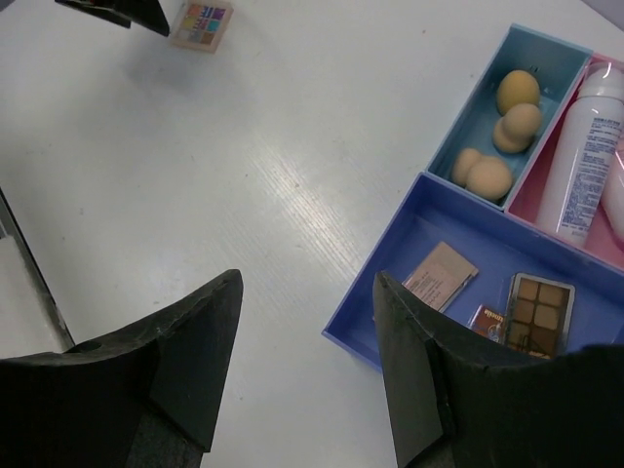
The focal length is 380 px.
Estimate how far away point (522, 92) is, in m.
0.367
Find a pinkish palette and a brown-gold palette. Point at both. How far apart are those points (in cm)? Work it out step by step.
Pinkish palette: pixel (441, 275), depth ≈ 37.0 cm
Brown-gold palette: pixel (539, 312), depth ≈ 33.8 cm
Difference across the image ≈ 8.4 cm
Depth difference = 37.0 - 33.8 = 3.2 cm
Total distance = √(difference across the image² + depth difference²) = √(8.4² + 3.2²) = 9.0 cm
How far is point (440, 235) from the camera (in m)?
0.389
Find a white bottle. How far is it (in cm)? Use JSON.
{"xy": [583, 146], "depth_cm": 31.6}
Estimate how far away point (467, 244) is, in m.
0.382
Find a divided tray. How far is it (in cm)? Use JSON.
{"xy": [395, 226], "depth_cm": 35.4}
